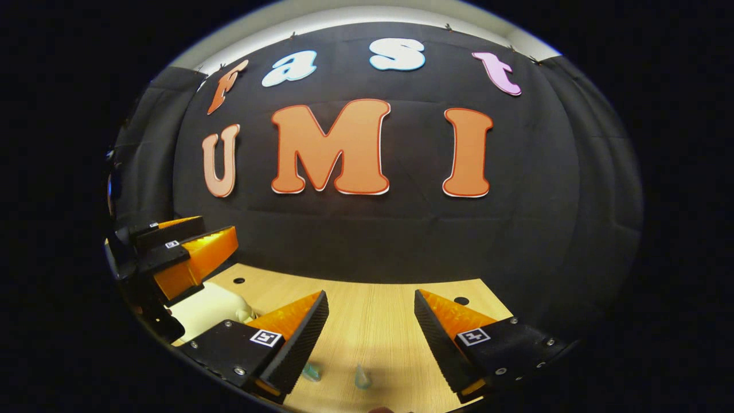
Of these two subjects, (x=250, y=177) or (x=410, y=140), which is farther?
(x=250, y=177)

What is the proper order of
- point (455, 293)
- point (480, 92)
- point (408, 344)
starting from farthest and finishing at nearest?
point (455, 293), point (480, 92), point (408, 344)

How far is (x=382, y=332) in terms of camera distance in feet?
1.264

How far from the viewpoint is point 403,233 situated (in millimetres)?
538

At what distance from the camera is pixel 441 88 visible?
1.321ft

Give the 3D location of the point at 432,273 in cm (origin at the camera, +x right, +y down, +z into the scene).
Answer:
(21.9, 24.2, 58.3)

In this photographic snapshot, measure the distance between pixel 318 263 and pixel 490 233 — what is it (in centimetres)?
60.0

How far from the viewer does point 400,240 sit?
545 mm

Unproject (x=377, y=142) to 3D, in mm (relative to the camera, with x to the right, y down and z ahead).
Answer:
(23, -208, 458)

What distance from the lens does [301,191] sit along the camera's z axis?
0.516 metres

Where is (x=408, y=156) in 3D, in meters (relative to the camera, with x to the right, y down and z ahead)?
(0.105, -0.169, 0.468)

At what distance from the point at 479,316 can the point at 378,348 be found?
38.6 cm

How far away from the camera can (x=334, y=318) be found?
0.438 meters

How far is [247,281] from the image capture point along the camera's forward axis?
56.5cm

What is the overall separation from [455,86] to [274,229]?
31.35 inches

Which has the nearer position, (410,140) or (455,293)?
(410,140)

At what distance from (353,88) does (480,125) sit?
0.398 meters

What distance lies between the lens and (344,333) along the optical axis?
38.0cm

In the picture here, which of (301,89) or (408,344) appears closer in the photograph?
(408,344)

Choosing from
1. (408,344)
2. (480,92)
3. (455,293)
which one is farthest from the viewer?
(455,293)

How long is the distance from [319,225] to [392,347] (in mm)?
445

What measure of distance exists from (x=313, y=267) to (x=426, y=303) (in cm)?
56.5

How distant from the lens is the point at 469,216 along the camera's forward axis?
507 millimetres
